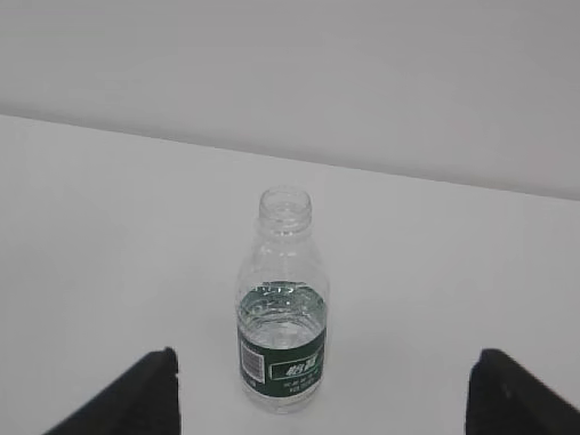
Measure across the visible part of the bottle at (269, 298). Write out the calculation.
Physical size ≈ 5.7 cm
Opposite edges: (235, 297), (326, 302)
Apparent size = √((326 − 235)² + (302 − 297)²) = 91 px
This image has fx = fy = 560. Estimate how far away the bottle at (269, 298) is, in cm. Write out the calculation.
Distance = focal length × physical size ÷ apparent size = 560 × 5.7 ÷ 91 = 35.1 cm
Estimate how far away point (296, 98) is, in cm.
61.4
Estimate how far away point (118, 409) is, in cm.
8.7
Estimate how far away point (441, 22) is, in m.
0.529
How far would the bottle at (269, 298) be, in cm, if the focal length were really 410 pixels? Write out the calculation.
Distance = focal length × physical size ÷ apparent size = 410 × 5.7 ÷ 91 = 25.7 cm
